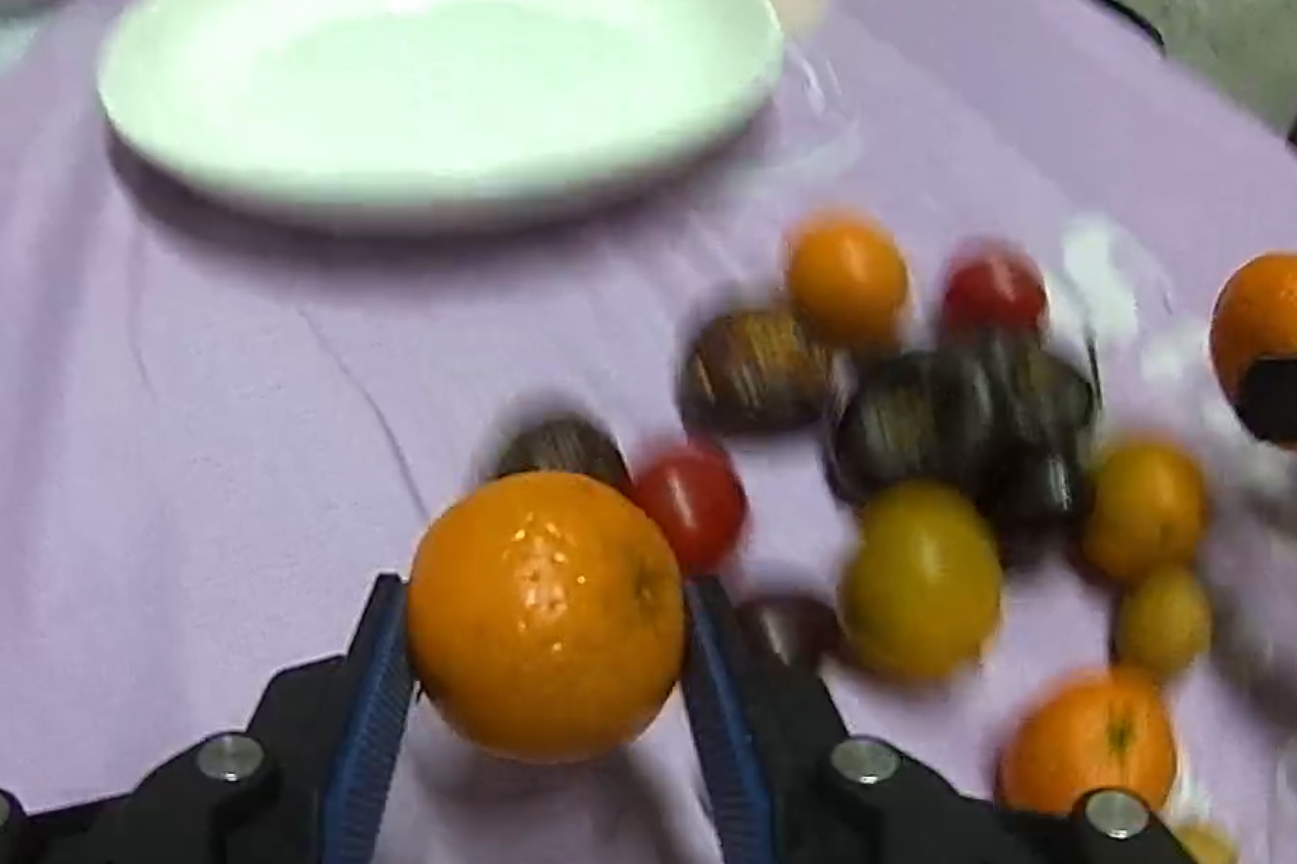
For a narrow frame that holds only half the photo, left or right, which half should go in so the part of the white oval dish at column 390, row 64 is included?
left
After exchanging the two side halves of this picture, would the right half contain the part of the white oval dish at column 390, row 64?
yes
